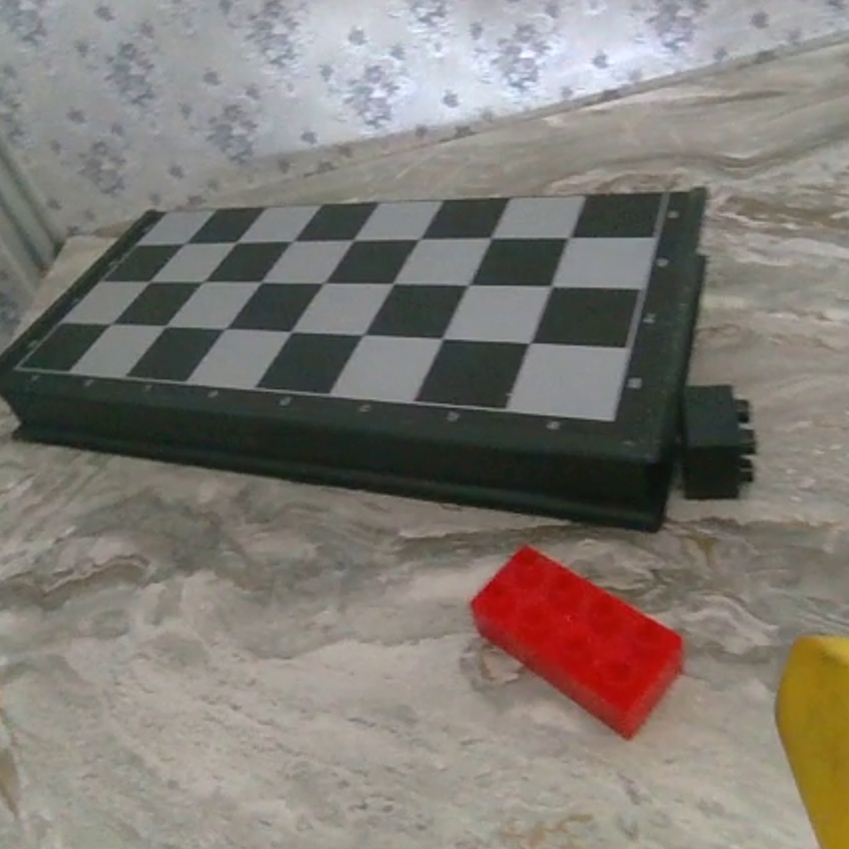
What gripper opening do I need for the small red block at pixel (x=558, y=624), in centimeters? 3.4 centimeters
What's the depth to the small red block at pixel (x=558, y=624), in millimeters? 256 millimeters
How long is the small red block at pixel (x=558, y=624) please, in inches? 2.5 inches
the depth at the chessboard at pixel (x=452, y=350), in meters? 0.343 meters
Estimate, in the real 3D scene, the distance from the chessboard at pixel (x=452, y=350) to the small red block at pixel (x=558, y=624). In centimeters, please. 13.0 centimeters
